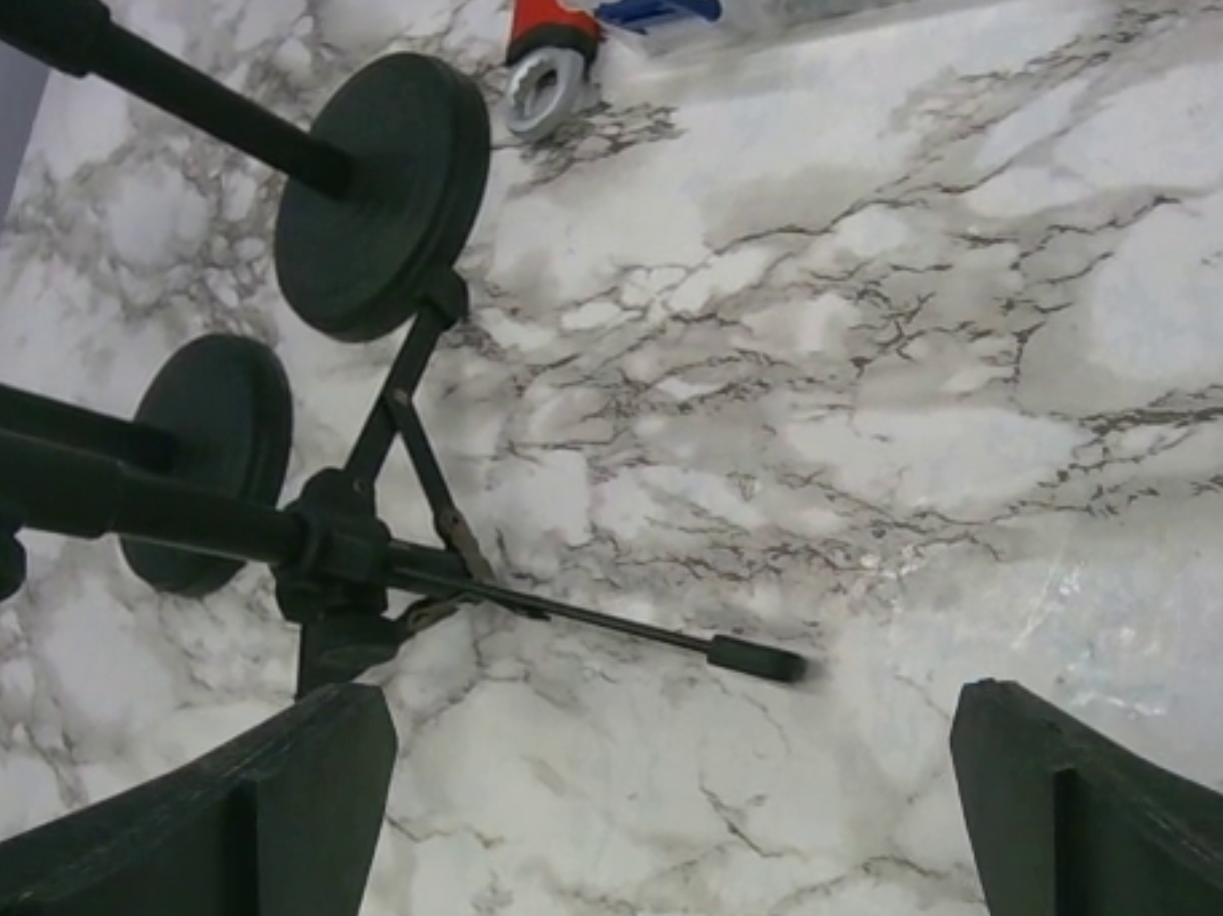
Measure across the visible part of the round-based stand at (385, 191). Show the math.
True span ≈ 10.5 cm
Endpoints: (323, 333), (442, 63)
Span in the image = sqrt((442 - 323)^2 + (333 - 63)^2) = 295 px
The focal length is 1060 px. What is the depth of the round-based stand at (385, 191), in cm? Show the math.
Distance from the camera = focal length * true span / span in the image = 1060 * 10.5 / 295 = 37.7 cm
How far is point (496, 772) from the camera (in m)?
0.31
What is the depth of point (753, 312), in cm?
28.6
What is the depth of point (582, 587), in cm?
30.4
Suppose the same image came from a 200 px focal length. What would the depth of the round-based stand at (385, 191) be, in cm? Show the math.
Distance from the camera = focal length * true span / span in the image = 200 * 10.5 / 295 = 7.1 cm
